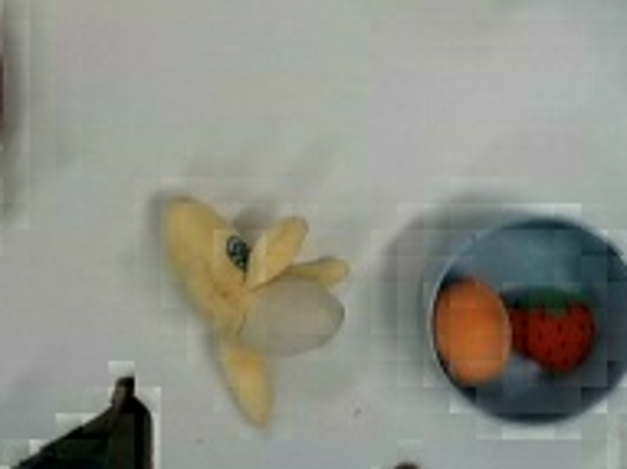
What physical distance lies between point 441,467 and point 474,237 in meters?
0.124

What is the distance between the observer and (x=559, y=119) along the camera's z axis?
1.888 feet

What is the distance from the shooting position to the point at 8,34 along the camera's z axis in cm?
53.4

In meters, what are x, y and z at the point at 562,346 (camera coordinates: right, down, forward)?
(0.130, 0.059, 0.555)

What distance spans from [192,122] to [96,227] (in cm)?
7.7

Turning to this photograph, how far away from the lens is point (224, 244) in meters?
0.526

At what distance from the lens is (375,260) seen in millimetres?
555

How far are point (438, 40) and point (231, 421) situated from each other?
0.237 metres

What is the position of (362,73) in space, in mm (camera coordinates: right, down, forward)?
(27, -89, 565)

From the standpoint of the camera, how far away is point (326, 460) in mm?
542

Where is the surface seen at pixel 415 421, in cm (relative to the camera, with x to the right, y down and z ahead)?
(5.4, 10.0, 55.0)

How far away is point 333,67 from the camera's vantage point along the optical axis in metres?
0.563

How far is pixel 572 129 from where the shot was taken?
576 millimetres

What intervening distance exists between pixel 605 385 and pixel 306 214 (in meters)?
0.176

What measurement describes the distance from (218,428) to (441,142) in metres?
0.197

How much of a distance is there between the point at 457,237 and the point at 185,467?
192 mm

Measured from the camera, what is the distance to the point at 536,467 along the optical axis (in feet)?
1.825

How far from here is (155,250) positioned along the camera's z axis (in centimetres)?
54.1
